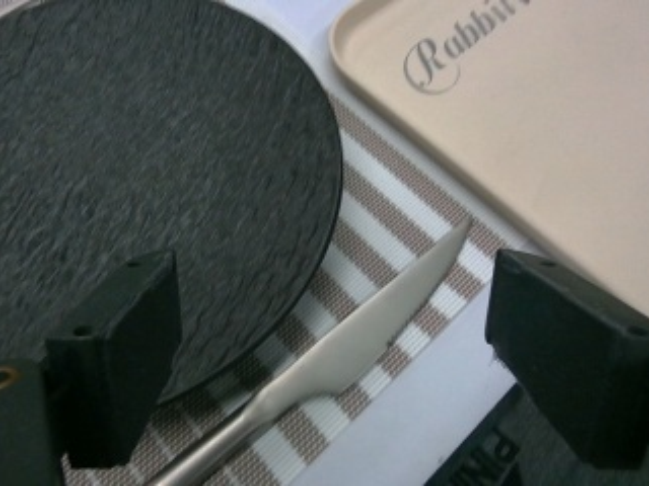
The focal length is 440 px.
- the surface at [201, 98] or the surface at [609, 320] nearer camera: The surface at [609, 320]
- the surface at [191, 118] depth estimate: 0.199 m
- the surface at [593, 351] distance from viewpoint: 0.072 m
- the surface at [213, 173] depth (from camera): 0.188 m
- closer one (the surface at [309, 296], the surface at [157, 21]): The surface at [309, 296]
- the surface at [191, 118] to the surface at [213, 173] dist: 0.032 m
- Euclidean distance the surface at [201, 98] to the surface at [157, 21]: 0.054 m
